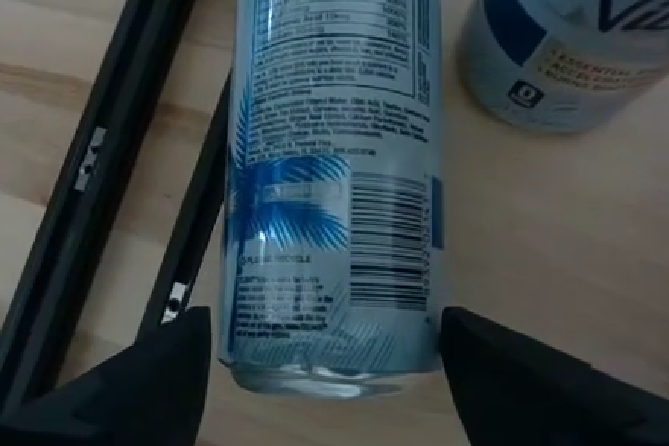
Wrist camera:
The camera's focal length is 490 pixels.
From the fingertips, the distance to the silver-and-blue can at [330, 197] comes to 3.0 centimetres.
